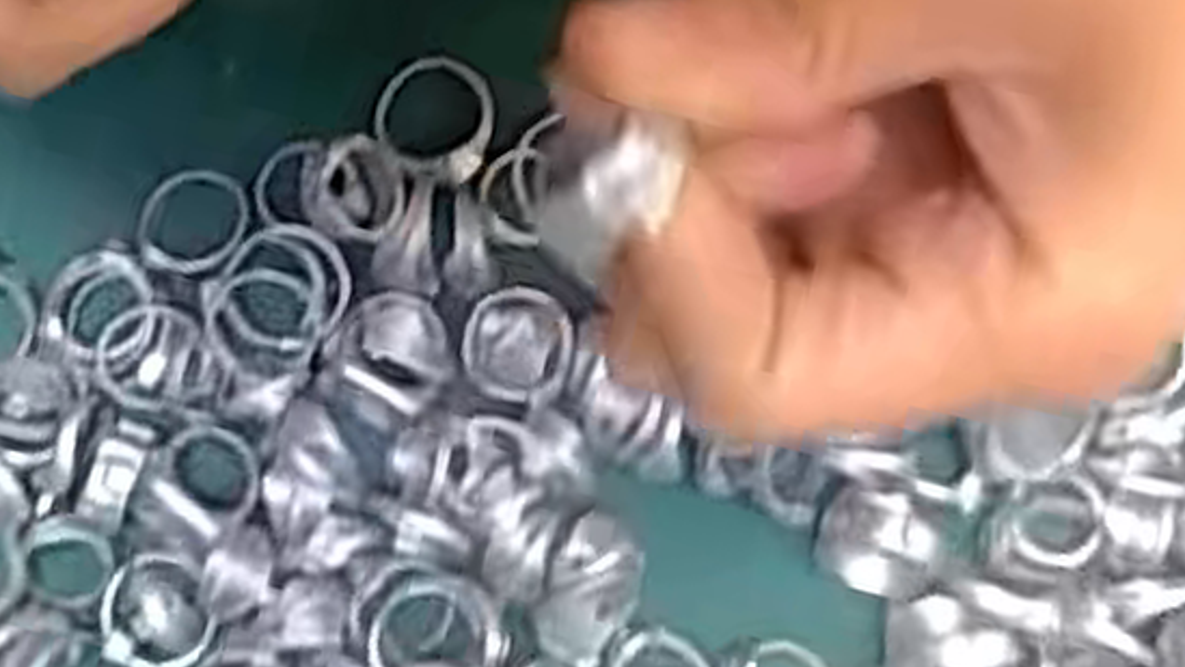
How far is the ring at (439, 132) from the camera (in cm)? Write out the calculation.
Edges: (379, 89), (485, 161)
Actual size ≈ 2.7 cm
Apparent size = √((485 - 379)² + (161 - 89)²) = 128 px
Focal length ≈ 1730 px
Distance = focal length · actual size / apparent size = 1730 · 2.7 / 128 = 36.5 cm
